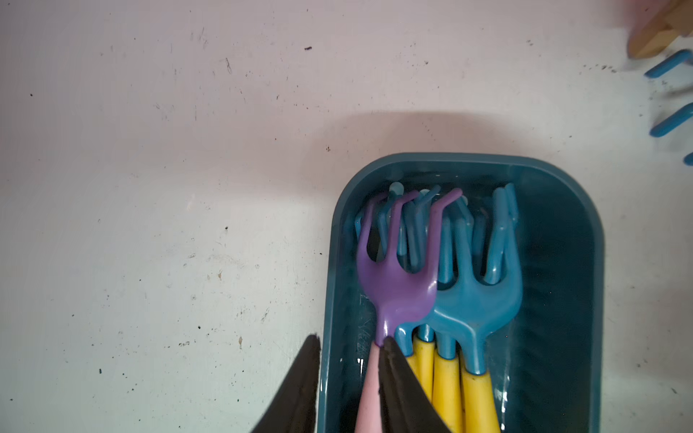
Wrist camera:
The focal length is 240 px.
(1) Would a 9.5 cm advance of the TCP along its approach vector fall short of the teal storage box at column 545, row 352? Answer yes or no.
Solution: No.
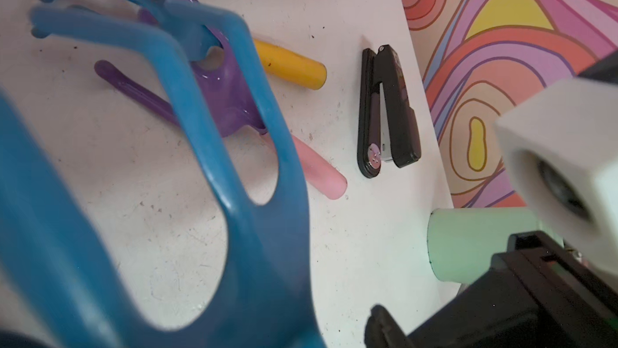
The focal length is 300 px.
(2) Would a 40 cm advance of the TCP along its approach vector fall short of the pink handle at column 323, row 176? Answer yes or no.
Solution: No.
